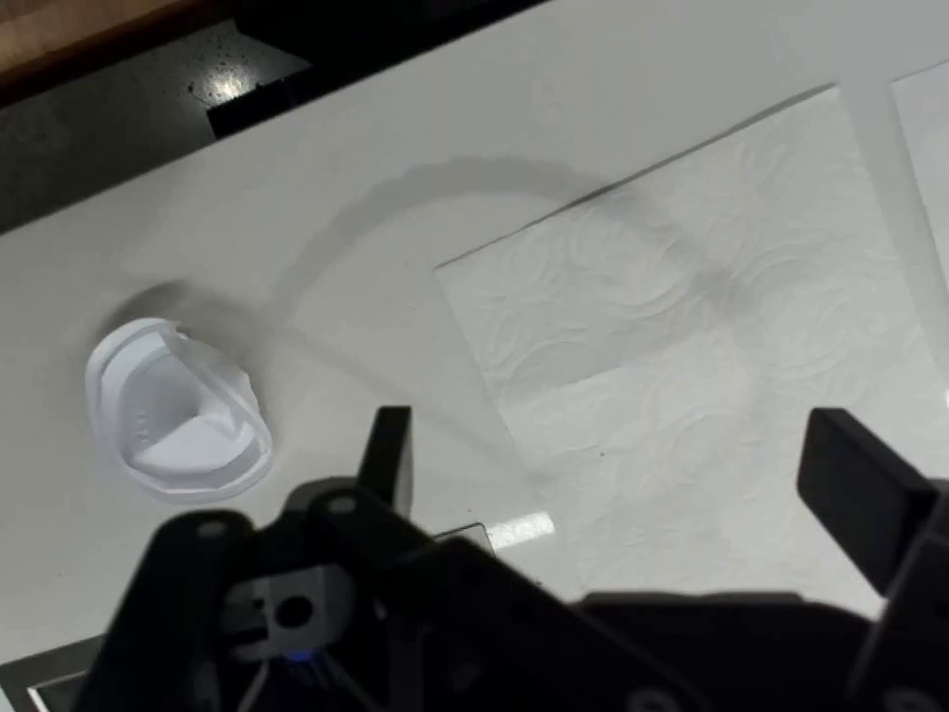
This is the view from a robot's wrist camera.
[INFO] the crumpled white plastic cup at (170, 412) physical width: 10 centimetres.
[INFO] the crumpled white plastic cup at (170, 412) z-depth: 34 centimetres.
